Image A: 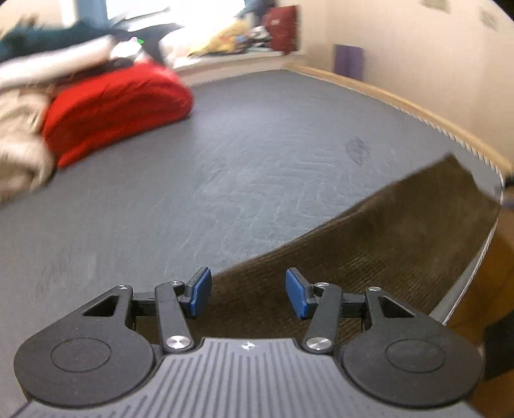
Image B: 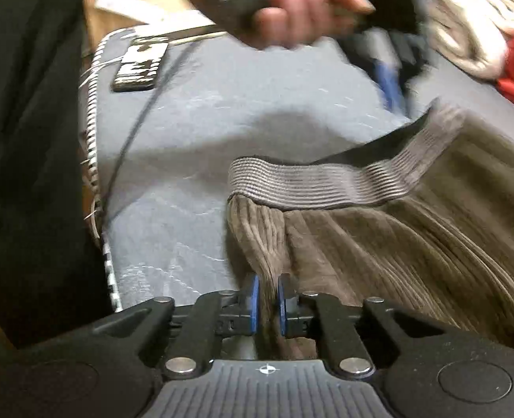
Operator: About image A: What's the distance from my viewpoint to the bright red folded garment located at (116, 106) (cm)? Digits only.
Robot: 67.7
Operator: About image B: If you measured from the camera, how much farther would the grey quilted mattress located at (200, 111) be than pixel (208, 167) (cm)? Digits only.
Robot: 8.9
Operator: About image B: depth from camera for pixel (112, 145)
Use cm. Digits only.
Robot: 37.0
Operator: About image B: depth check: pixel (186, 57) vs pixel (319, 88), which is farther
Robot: pixel (186, 57)
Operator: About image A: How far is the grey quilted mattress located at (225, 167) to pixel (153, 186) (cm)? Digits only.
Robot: 18.3
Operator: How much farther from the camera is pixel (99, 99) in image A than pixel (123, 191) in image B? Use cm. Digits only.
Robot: 31.1
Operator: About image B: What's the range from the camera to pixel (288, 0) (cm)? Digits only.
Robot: 16.8
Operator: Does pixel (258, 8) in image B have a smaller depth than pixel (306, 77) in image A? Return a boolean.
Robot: true
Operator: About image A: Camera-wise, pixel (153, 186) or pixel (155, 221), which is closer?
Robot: pixel (155, 221)
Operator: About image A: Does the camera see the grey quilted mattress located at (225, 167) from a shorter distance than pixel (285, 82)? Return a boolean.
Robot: true
